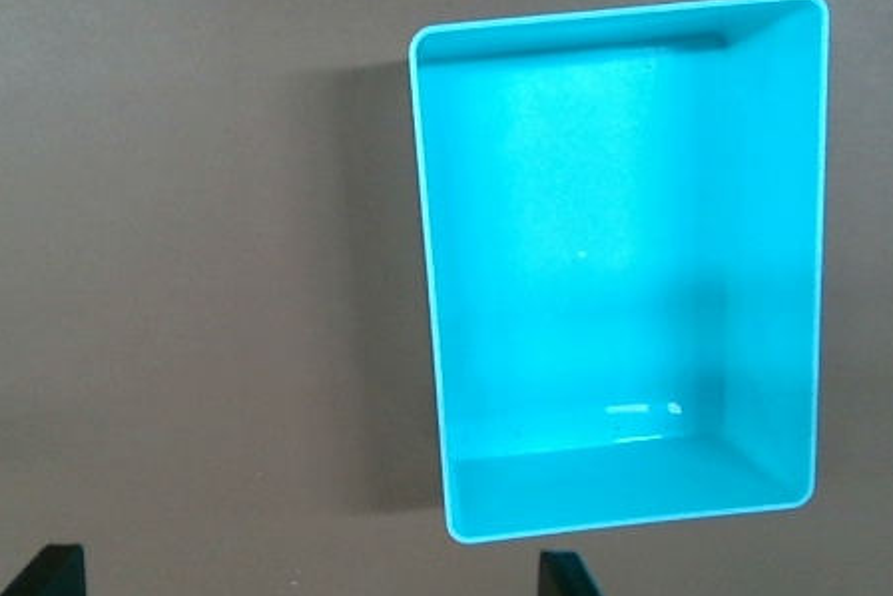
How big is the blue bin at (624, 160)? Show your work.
Real span ~ 32.1 cm
Edges: (616, 11), (657, 518)
Span in pixels = sqrt((657 - 616)**2 + (518 - 11)**2) = 509 px
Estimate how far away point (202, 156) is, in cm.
54.0
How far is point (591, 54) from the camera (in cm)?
53.4
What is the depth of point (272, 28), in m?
0.525
